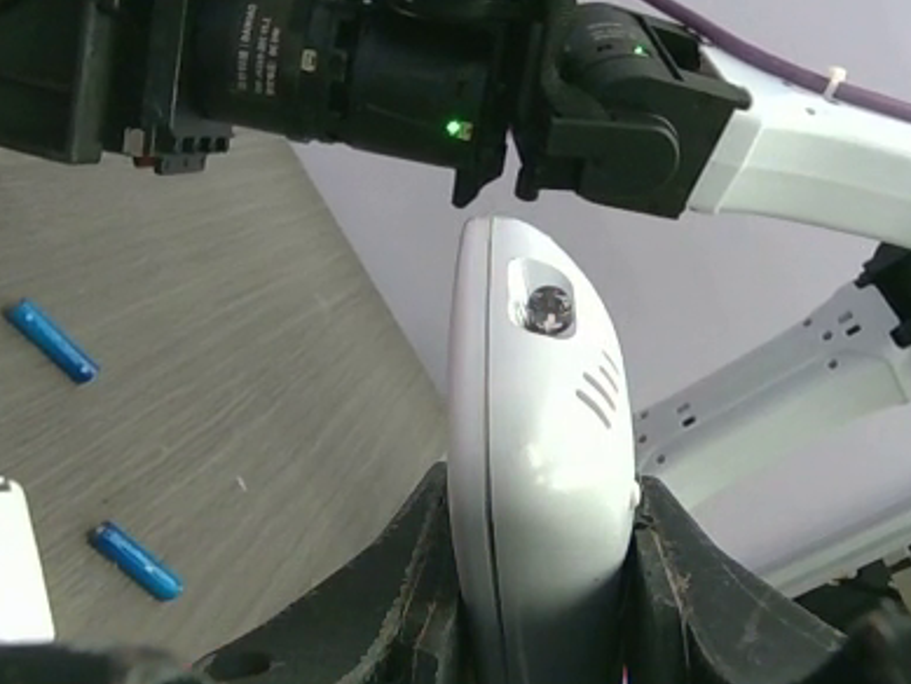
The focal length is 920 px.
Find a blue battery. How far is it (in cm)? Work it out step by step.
Position in the image: (29, 317)
Edges: (15, 306), (90, 378)
Size in the image = √((90 − 15)² + (378 − 306)²) = 104 px
Actual size ≈ 4.1 cm
Distance from the camera = focal length × actual size / size in the image = 920 × 4.1 / 104 = 36.3 cm
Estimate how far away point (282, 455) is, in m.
0.527
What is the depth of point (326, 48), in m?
0.316
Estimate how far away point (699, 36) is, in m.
0.377
